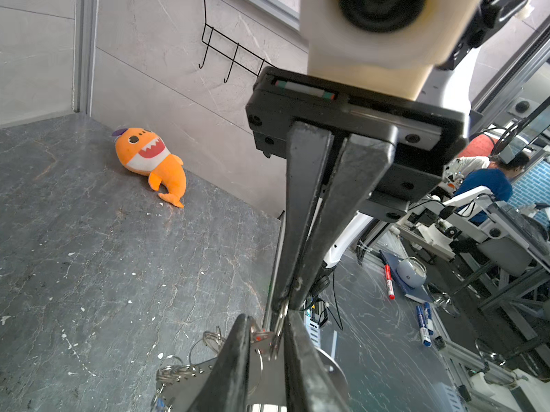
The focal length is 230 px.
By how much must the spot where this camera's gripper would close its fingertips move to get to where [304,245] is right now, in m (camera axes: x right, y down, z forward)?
(0.016, -0.031, 0.003)

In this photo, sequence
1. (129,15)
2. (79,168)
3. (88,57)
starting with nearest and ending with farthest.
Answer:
(79,168) → (129,15) → (88,57)

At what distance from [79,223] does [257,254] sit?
1.256 ft

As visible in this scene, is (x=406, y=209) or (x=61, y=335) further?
(x=61, y=335)

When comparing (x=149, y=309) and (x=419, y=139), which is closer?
(x=419, y=139)

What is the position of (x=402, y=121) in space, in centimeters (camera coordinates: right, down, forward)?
(5.7, -3.6, 10.3)

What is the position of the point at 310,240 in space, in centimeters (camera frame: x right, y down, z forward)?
(1.5, 1.3, 9.8)

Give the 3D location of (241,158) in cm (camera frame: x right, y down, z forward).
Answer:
(-11.1, -14.7, 74.7)

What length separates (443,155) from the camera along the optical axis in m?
0.108

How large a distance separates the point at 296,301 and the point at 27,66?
0.816 metres

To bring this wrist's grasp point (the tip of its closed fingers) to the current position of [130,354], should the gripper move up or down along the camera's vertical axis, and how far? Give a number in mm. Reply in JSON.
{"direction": "down", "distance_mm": 154}

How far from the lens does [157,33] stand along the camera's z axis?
60.3 centimetres

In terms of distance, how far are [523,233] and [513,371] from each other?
18.77 inches

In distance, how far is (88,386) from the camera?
29.4 centimetres

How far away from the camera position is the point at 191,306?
0.428 meters

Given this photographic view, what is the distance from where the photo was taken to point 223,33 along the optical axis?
23.00 inches

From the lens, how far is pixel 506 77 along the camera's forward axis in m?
0.537

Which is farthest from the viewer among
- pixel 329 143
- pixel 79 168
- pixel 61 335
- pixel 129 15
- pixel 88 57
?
pixel 88 57

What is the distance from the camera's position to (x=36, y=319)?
31.3 cm

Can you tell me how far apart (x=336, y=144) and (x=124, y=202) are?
56.0 cm

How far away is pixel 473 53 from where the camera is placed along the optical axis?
8.36 inches

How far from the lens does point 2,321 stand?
11.61 inches

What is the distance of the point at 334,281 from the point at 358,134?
627mm

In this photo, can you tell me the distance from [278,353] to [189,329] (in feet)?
1.260

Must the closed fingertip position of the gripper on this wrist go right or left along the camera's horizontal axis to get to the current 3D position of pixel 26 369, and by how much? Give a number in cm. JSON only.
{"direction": "left", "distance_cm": 29.7}

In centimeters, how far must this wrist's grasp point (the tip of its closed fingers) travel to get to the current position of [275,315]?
0.8

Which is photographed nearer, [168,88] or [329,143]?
[329,143]
